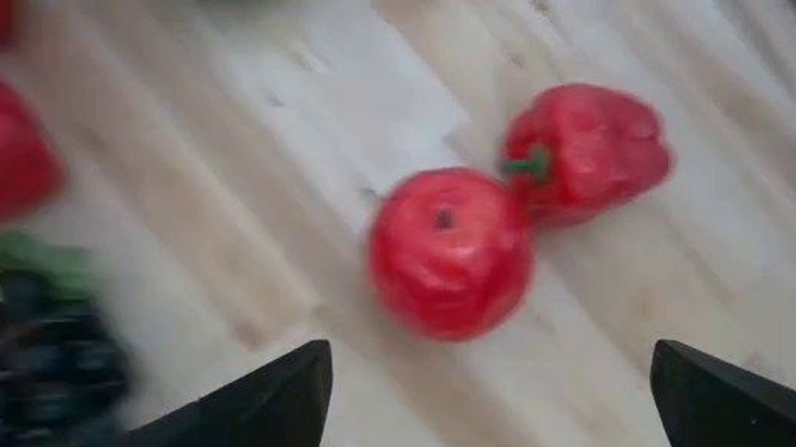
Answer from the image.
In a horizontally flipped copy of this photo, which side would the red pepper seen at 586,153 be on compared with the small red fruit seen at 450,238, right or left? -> left
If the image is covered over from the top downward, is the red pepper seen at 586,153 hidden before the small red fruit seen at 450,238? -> yes
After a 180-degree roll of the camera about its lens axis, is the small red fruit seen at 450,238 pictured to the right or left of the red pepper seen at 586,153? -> right
